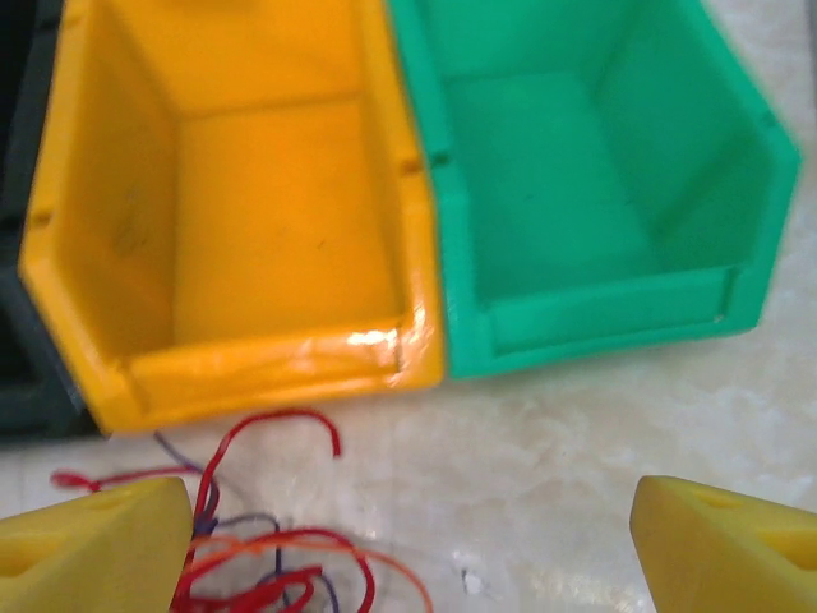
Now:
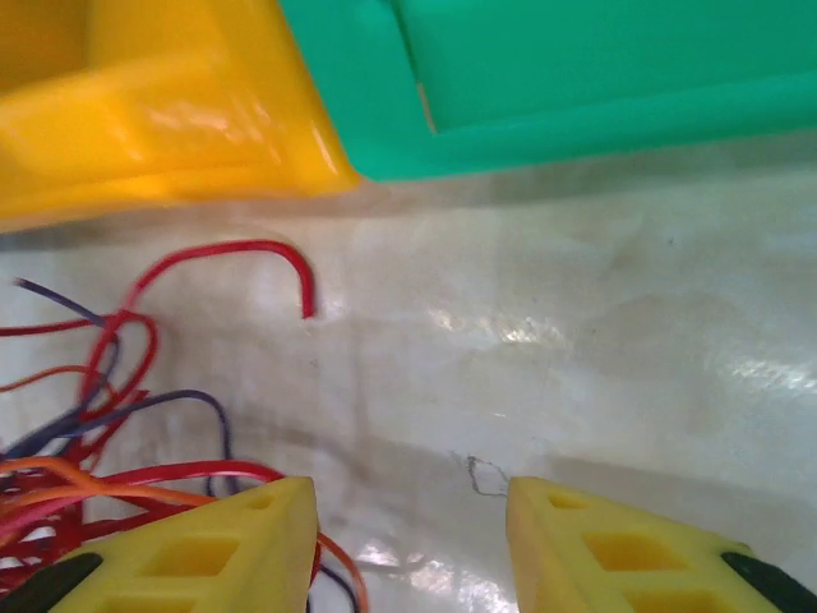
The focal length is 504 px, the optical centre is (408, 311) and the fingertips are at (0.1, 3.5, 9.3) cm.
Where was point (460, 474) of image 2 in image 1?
[456, 580]
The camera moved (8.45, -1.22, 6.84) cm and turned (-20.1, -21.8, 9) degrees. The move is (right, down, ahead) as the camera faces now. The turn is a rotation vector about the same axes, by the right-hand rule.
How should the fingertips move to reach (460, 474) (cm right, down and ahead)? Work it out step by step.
Same point in image 1: (456, 580)
Lens distortion: small
Corrected for the turn = (456, 580) rotated by (20.1, 21.8, -9) degrees = (680, 374)
Disparity in x = 680 - 460 = 220 px
Pixels from centre = 680 - 408 = 272 px
Depth = (focal length * move right - pixels from centre * move ahead) / disparity = (504 * 8.45 - 272 * 6.84) / 220 = (4258.8 - 1860.48) / 220 = 2398.32 / 220 = 10.9 cm
Right of the camera = (x - centre x) * depth / focal length = (460 - 408) * 10.9 / 504 = 1.1 cm
Down from the camera = (y - centre y) * depth / focal length = (474 - 311) * 10.9 / 504 = 3.5 cm
Offset = (right, down, depth) - fingertips = (1.1, 3.5, 10.9) - (0.1, 3.5, 9.3) = (1.0, 0.0, 1.6) cm
Between the fingers? maybe
